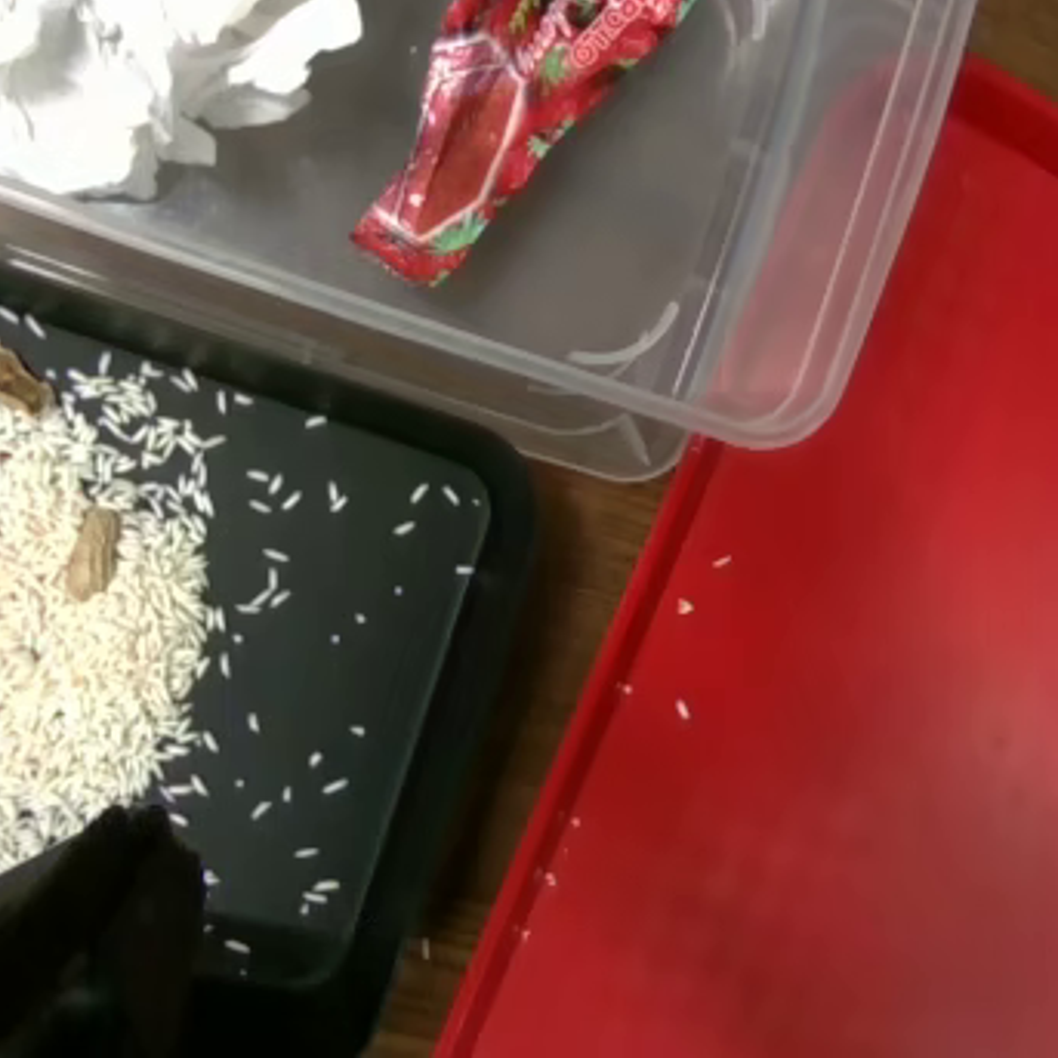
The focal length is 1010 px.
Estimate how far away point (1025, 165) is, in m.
0.349
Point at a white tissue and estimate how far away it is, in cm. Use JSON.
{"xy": [47, 60], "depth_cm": 25.1}
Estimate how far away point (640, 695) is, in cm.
31.9
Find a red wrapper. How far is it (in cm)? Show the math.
Position in the image: (562, 10)
Edges: (445, 25), (563, 133)
Size in the image = √((563 − 445)² + (133 − 25)²) = 160 px
True size ≈ 4.3 cm
Distance from the camera = focal length × true size / size in the image = 1010 × 4.3 / 160 = 27.1 cm
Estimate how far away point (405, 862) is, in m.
0.296
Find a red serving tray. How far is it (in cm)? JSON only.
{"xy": [939, 655], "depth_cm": 34.8}
